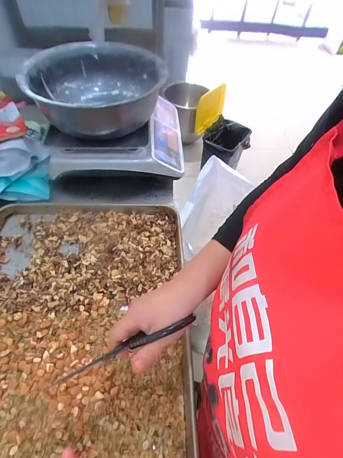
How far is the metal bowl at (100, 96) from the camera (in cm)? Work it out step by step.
Edges: (15, 79), (166, 79)
Real size ≈ 35.9 cm
Apparent size = 166 - 15 = 151 px
Focal length ≈ 270 px
Distance from the camera = focal length * real size / apparent size = 270 * 35.9 / 151 = 64.2 cm
